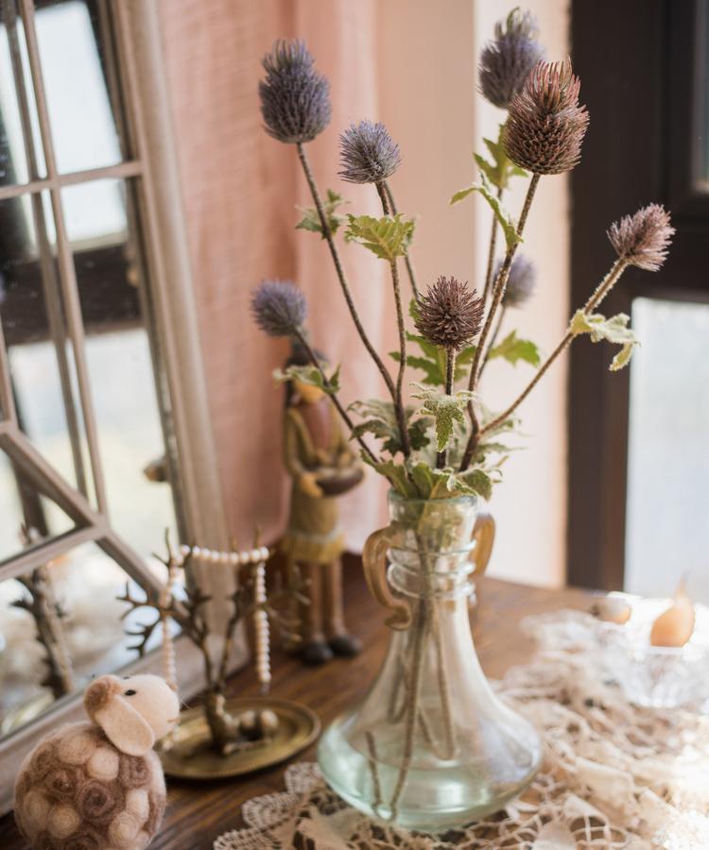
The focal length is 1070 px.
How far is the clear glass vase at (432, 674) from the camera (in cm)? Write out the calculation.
Opposite edges: (475, 497), (398, 827)
Actual size ≈ 27.4 cm
Apparent size = √((475 − 398)² + (827 − 497)²) = 339 px
Depth = focal length × actual size / apparent size = 1070 × 27.4 / 339 = 86.5 cm
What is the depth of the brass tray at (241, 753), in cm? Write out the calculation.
Opposite edges: (159, 750), (321, 728)
Actual size ≈ 15.0 cm
Apparent size = √((321 − 159)² + (750 − 728)²) = 163 px
Depth = focal length × actual size / apparent size = 1070 × 15.0 / 163 = 98.5 cm
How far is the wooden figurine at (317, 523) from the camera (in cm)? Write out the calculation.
Opposite edges: (313, 385), (313, 665)
Actual size ≈ 29.3 cm
Apparent size = 665 − 385 = 280 px
Depth = focal length × actual size / apparent size = 1070 × 29.3 / 280 = 112.0 cm
